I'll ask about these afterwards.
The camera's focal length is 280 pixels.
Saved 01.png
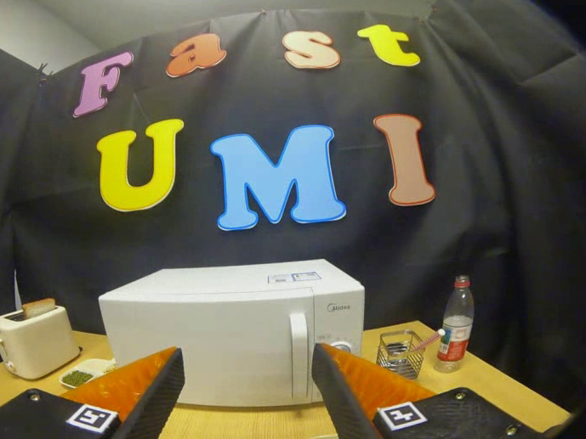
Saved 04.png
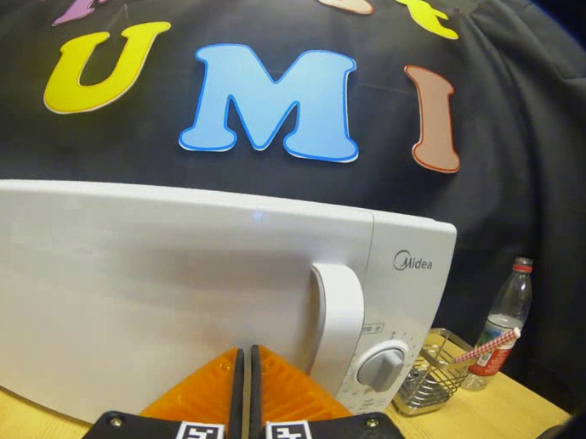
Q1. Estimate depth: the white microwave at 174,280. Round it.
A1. 12 cm

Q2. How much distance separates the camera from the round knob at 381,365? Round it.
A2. 15 cm

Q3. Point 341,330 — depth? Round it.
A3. 11 cm

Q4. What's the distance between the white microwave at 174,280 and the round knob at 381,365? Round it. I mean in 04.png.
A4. 14 cm

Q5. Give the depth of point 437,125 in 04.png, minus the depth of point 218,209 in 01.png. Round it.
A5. -18 cm

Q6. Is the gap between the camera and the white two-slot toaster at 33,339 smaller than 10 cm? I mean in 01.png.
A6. no

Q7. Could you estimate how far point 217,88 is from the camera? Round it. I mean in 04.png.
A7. 48 cm

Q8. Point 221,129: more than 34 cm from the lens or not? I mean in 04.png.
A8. yes

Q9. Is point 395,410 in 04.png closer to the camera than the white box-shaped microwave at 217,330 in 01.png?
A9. yes

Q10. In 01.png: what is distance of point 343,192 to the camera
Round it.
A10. 72 cm

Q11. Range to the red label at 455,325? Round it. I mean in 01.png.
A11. 41 cm

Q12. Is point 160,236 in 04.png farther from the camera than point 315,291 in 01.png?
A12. no

